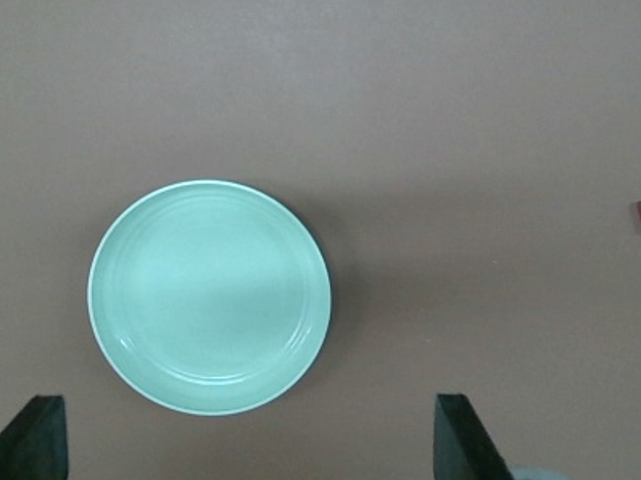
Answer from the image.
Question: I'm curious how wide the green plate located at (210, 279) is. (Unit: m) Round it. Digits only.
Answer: 0.20

